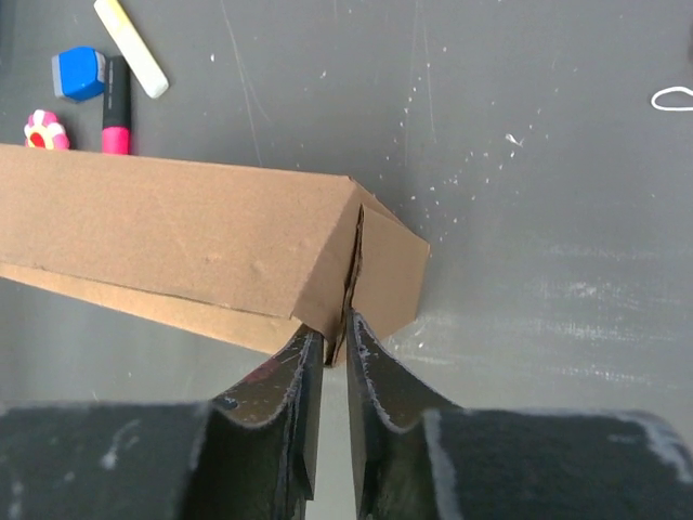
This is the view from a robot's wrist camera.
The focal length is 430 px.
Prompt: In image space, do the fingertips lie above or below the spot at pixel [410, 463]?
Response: The fingertips appear above the spot at pixel [410, 463] in the photo.

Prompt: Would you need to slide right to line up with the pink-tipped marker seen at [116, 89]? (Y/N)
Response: N

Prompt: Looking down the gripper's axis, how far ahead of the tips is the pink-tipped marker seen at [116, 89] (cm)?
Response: About 30.6 cm, forward only.

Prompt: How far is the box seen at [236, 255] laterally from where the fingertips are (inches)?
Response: Probably 1.3 in to the left.

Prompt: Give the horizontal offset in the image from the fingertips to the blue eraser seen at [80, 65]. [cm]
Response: Should be 25.4 cm to the left.

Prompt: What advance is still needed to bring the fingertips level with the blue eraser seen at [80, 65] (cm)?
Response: 33.0 cm.

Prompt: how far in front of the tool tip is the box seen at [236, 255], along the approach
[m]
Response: The box seen at [236, 255]: 0.014 m.

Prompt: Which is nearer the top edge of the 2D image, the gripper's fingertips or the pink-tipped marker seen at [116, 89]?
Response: The pink-tipped marker seen at [116, 89] is nearer the top of the 2D image than the gripper's fingertips.

